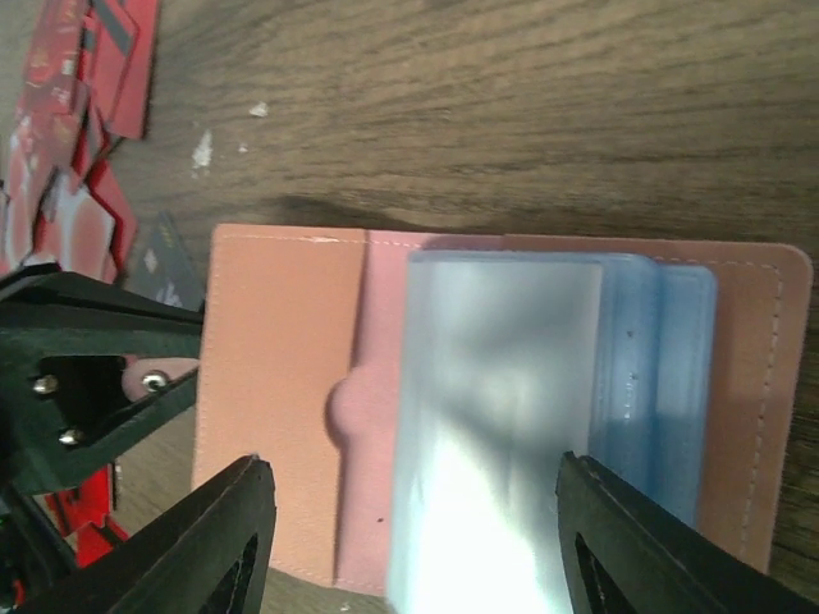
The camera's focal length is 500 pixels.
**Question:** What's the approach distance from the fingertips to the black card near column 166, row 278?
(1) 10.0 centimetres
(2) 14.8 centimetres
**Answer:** 2

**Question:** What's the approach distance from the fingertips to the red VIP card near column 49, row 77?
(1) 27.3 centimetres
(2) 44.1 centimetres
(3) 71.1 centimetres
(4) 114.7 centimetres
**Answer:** 1

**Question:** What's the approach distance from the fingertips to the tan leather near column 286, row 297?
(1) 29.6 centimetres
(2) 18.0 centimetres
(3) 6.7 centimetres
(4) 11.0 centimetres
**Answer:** 3

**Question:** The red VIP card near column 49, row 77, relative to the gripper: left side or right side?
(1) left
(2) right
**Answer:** 1

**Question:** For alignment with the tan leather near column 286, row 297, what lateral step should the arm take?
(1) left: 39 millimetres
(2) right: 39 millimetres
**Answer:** 1

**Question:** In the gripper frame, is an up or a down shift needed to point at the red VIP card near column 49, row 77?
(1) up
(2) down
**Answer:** 1

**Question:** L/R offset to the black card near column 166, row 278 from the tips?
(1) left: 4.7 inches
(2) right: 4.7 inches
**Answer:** 1

